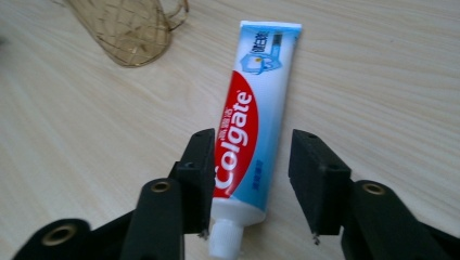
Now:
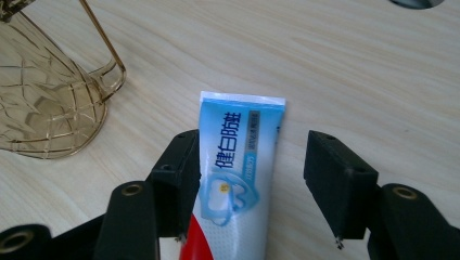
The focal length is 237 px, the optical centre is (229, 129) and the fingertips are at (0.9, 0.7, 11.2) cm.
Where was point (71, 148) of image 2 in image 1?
[145, 60]
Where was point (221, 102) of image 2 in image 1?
[255, 27]
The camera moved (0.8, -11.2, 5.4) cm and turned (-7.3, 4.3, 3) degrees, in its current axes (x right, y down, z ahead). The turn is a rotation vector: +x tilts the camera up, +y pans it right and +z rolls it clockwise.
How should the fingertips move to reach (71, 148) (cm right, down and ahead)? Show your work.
Same point in image 1: (145, 60)
Lens distortion: small
With the camera's turn undone = (145, 60) rotated by (7.3, -4.3, -3) degrees = (115, 28)
Parallax in y = 28 - 148 = -120 px
Pixels from centre = 28 - 129 = -101 px
Depth = (focal length × move down - pixels from centre × move ahead) / parallax = (237 × (-11.2) - (-101) × 5.4) / (-120) = (-2654.4 - (-545.4)) / (-120) = -2109 / (-120) = 17.6 cm
Right of the camera = (x - centre x) × depth / focal length = (71 - 229) × 17.6 / 237 = -11.7 cm
Down from the camera = (y - centre y) × depth / focal length = (148 - 129) × 17.6 / 237 = 1.4 cm
From the fingertips = (right, down, depth) - fingertips = (-11.7, 1.4, 17.6) - (0.9, 0.7, 11.2) = (-12.6, 0.7, 6.4) cm
Is that point where the fingertips would close? no
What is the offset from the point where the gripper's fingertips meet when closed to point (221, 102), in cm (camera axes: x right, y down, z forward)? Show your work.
Same point in image 1: (255, 27)
Lens distortion: small
With the camera's turn undone = (255, 27) rotated by (7.3, -4.3, -3) degrees = (232, -11)
Parallax in y = -11 - 102 = -113 px
Pixels from centre = -11 - 129 = -140 px
Depth = (focal length × move down - pixels from centre × move ahead) / parallax = (237 × (-11.2) - (-140) × 5.4) / (-113) = (-2654.4 - (-756)) / (-113) = -1898.4 / (-113) = 16.8 cm
Right of the camera = (x - centre x) × depth / focal length = (221 - 229) × 16.8 / 237 = -0.6 cm
Down from the camera = (y - centre y) × depth / focal length = (102 - 129) × 16.8 / 237 = -1.9 cm
From the fingertips = (right, down, depth) - fingertips = (-0.6, -1.9, 16.8) - (0.9, 0.7, 11.2) = (-1.5, -2.6, 5.6) cm
Is that point where the fingertips would close? no
